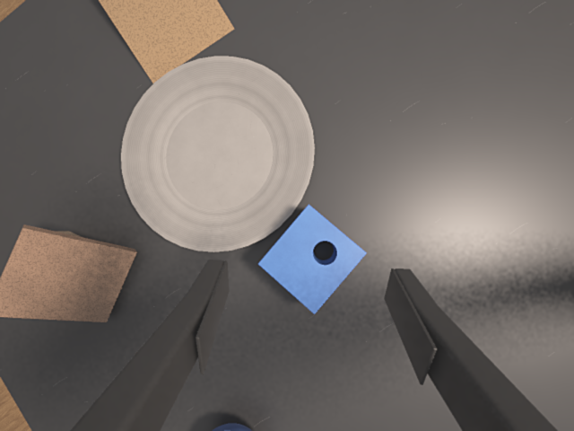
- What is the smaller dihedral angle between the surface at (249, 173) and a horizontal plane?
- 0 deg
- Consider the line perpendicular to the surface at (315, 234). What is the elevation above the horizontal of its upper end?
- 90 deg
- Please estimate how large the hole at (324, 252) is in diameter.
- 2.5cm
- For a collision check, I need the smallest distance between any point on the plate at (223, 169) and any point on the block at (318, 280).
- 1.1cm
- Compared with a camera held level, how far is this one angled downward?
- 83 deg
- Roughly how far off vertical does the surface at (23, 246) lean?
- 42 deg
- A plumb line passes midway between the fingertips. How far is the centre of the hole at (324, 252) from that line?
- 1.4cm
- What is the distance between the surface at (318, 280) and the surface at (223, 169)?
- 18.4cm
